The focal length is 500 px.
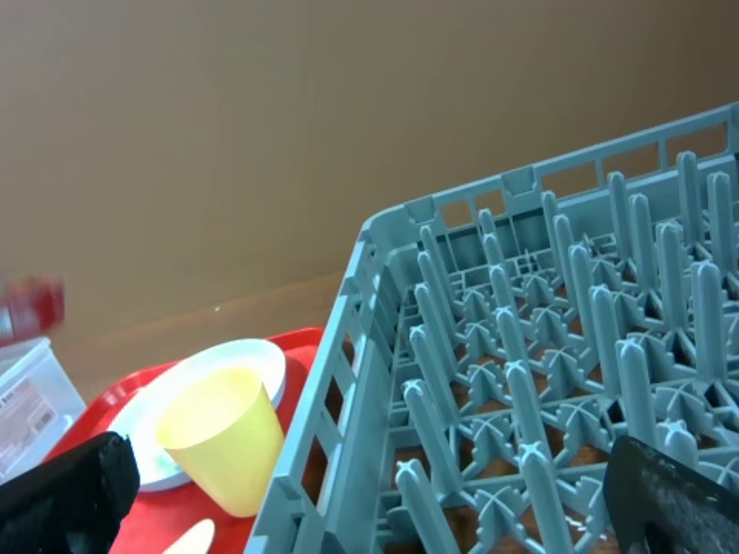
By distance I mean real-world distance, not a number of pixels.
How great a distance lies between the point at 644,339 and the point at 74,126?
670mm

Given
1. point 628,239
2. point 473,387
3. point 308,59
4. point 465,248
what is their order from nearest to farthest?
point 473,387, point 628,239, point 465,248, point 308,59

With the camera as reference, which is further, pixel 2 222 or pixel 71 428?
pixel 2 222

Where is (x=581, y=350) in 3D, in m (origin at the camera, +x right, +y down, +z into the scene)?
(0.152, 0.052, 0.358)

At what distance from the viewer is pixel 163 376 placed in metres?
0.515

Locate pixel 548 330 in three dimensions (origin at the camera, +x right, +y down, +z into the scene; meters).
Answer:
(0.132, 0.039, 0.369)

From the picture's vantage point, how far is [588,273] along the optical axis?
1.071 ft

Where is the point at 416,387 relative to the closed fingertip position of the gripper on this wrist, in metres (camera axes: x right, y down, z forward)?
(0.025, 0.022, 0.162)

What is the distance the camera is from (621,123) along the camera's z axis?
54.4 cm

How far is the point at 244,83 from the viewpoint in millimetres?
576

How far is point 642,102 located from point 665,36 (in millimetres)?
65

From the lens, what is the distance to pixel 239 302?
2.291 ft

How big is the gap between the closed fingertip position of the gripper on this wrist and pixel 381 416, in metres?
0.265

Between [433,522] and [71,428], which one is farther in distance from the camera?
[71,428]

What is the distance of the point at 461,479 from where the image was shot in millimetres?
291

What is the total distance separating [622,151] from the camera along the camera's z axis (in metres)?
0.433

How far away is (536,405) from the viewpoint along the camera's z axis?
294 millimetres

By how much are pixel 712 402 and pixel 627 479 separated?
0.256 meters

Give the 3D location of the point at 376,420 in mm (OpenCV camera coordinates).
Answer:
(5, 98, 340)

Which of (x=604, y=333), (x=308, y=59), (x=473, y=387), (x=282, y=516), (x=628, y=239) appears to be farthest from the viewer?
(x=308, y=59)

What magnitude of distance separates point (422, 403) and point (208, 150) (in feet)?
1.577

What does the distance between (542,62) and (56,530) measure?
574 millimetres

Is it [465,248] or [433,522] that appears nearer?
[433,522]

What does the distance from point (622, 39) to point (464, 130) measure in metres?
0.180

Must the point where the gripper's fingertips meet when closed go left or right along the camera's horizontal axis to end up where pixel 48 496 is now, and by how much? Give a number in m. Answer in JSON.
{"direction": "left", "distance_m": 0.045}

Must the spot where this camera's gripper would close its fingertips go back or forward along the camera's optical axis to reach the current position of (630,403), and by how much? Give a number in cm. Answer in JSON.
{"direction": "forward", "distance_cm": 14.8}

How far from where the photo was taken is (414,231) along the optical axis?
49.0 centimetres
